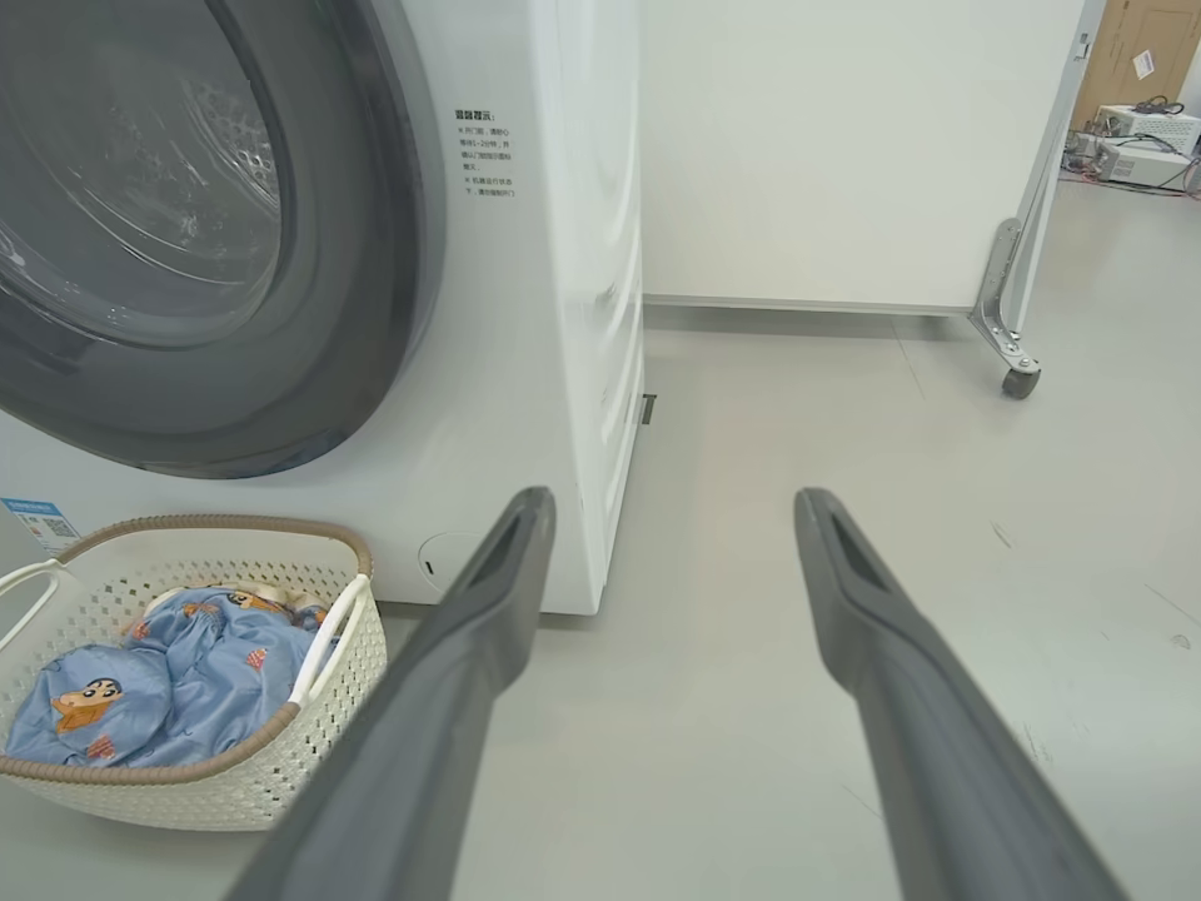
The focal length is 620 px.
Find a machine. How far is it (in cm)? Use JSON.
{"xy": [247, 220], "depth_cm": 43.5}
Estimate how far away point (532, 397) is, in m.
0.456
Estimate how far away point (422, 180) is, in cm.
33.4
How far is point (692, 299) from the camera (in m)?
1.114
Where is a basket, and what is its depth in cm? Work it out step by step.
Pixel: (141, 558)
Endpoints: (145, 824), (158, 516)
Apparent span = sqrt((158 - 145)^2 + (824 - 516)^2) = 308 px
True span ≈ 26.1 cm
Depth = focal length * true span / apparent span = 620 * 26.1 / 308 = 52.5 cm
